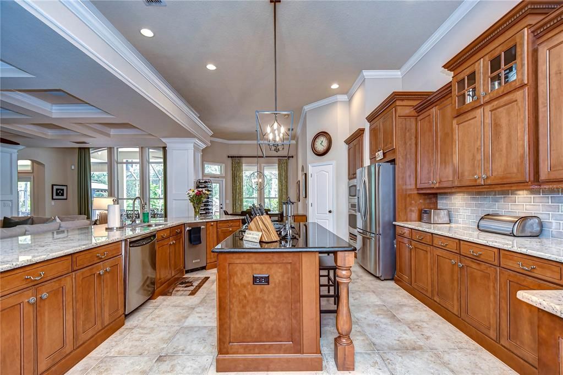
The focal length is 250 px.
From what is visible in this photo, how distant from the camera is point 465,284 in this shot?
2.22 meters

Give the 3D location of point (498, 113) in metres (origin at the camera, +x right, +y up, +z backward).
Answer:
(1.81, 0.61, -2.11)

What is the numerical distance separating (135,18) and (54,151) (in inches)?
310

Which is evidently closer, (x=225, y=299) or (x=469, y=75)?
(x=225, y=299)

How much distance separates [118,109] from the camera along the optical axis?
3.94 meters

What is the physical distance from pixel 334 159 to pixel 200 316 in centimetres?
399

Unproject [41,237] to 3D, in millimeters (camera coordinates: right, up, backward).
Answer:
(-2295, -479, -2418)

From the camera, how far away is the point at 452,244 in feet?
7.84

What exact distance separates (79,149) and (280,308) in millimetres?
9822

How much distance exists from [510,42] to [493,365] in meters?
2.45

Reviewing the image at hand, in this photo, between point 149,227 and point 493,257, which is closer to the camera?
point 493,257

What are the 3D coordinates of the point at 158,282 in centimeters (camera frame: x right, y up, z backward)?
(-161, -124, -330)

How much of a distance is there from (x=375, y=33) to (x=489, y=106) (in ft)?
5.95

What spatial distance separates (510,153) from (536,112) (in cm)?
33

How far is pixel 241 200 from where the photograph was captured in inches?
380

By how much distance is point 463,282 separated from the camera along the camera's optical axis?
2.24 metres

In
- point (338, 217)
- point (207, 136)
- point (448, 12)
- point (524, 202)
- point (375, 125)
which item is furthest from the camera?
point (207, 136)

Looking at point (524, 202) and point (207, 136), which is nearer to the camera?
point (524, 202)

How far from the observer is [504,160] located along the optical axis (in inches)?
81.5

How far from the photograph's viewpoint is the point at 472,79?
7.87ft

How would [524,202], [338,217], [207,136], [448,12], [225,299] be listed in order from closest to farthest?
[225,299] → [524,202] → [448,12] → [338,217] → [207,136]

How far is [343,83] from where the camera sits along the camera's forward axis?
4.88 metres

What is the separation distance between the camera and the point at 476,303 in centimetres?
210
